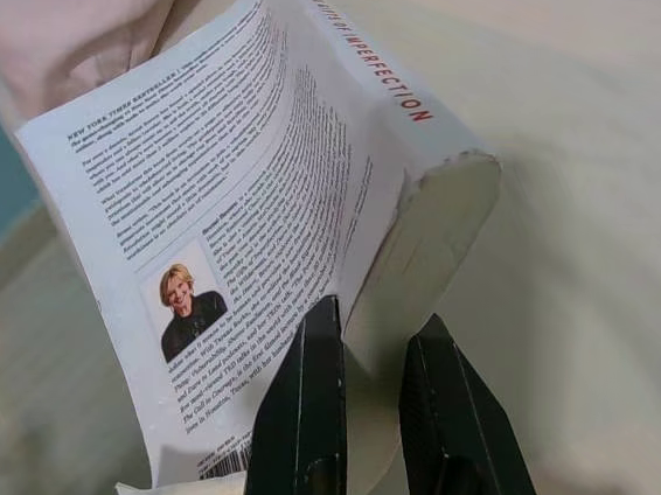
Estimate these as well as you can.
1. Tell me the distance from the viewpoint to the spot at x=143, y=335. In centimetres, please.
14.8
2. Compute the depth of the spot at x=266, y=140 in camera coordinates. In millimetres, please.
155
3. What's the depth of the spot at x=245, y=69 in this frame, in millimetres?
176
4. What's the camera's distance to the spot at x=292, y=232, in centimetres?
12.9
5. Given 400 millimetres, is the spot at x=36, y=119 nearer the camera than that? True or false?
true
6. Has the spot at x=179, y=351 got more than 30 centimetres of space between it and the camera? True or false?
false
